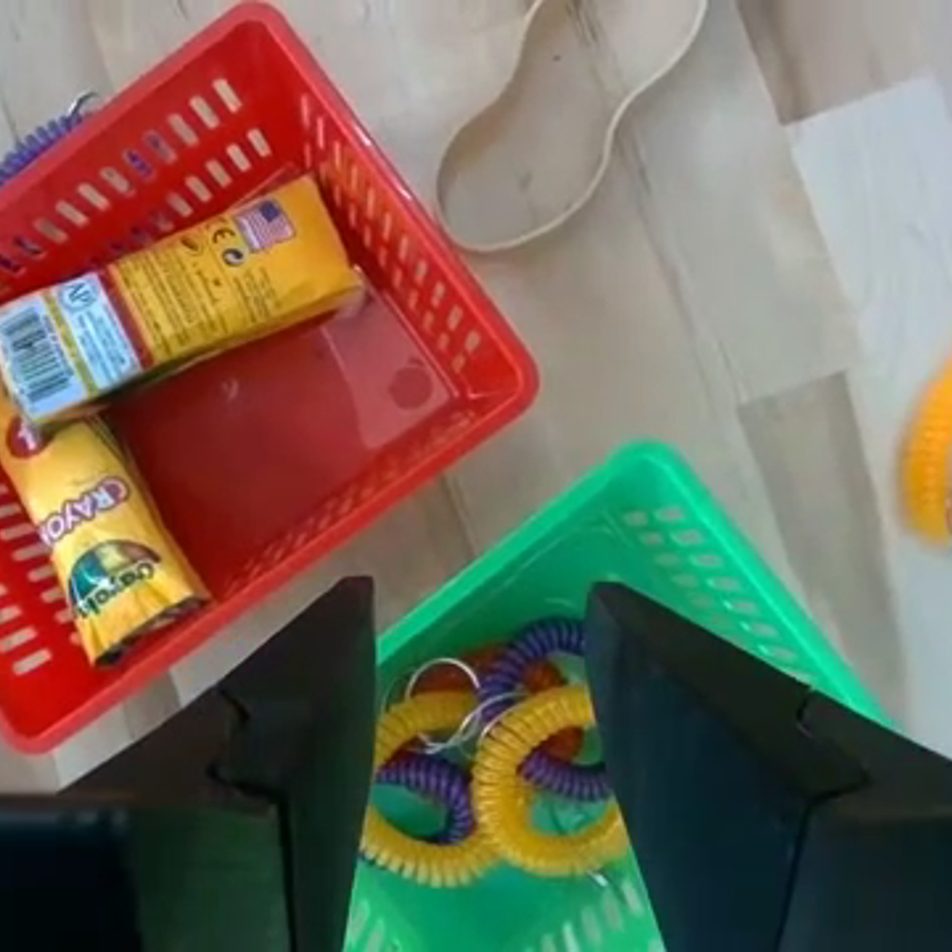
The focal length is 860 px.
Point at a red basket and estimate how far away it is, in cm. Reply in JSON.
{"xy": [297, 435], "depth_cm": 24.9}
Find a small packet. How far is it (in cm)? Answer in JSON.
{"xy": [125, 577], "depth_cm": 21.3}
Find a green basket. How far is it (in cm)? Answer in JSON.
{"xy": [673, 543], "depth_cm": 21.5}
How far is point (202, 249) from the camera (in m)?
0.225
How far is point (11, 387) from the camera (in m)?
0.212
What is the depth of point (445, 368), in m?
0.243
